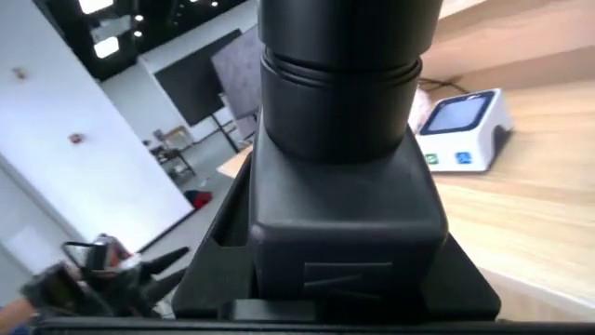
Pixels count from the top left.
Of the spot at pixel column 71, row 60 and the spot at pixel column 503, row 28, the camera is closer to the spot at pixel column 503, row 28.
The spot at pixel column 46, row 192 has a depth from the camera of 301 centimetres.
By my estimate, the spot at pixel column 43, row 31 is 288 centimetres from the camera.
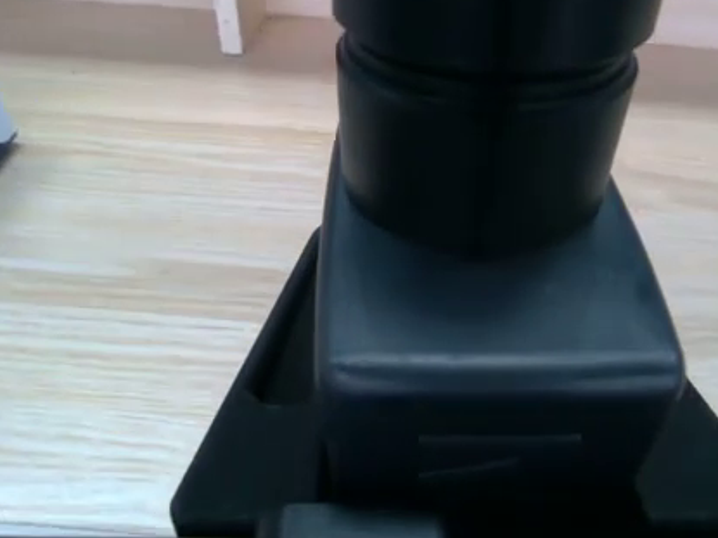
Of the spot at pixel column 312, row 68 and the spot at pixel column 165, row 132, the camera is closer to the spot at pixel column 165, row 132.
The spot at pixel column 303, row 9 has a depth from the camera of 54 centimetres.
By my estimate, the spot at pixel column 319, row 101 is 43 centimetres from the camera.
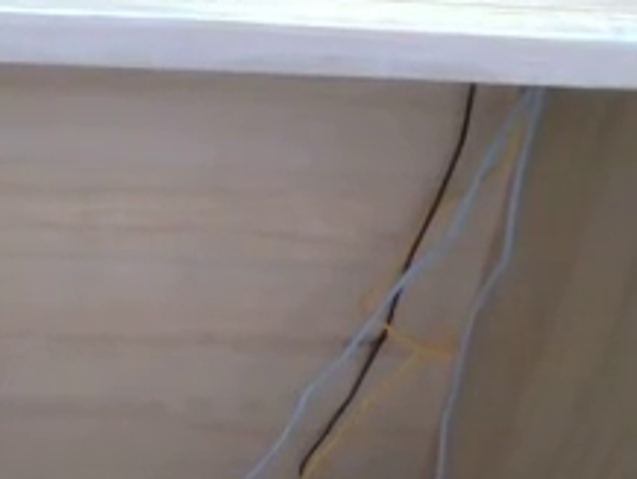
The spot at pixel column 33, row 171 has a depth from the camera of 88 centimetres.
By my estimate, the spot at pixel column 183, row 380 is 107 centimetres from the camera.
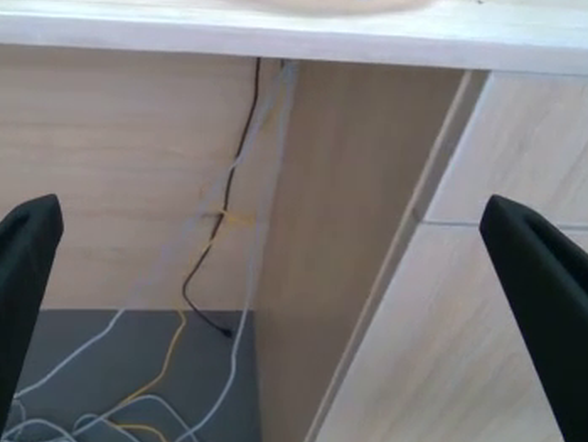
The spot at pixel column 267, row 255 has a depth from the camera of 107 centimetres.
By my estimate, the spot at pixel column 386, row 270 is 49 centimetres from the camera.
